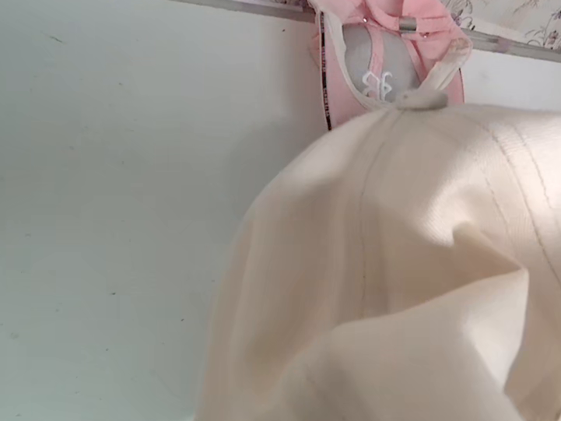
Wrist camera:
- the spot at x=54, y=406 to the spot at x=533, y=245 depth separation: 0.250 m.
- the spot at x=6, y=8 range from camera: 0.507 m.
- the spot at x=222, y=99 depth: 0.524 m.
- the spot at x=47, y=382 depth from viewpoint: 0.391 m.
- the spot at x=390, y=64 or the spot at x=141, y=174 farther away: The spot at x=390, y=64.
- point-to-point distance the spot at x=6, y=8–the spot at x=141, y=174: 0.167 m.
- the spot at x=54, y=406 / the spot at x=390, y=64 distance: 0.422 m.
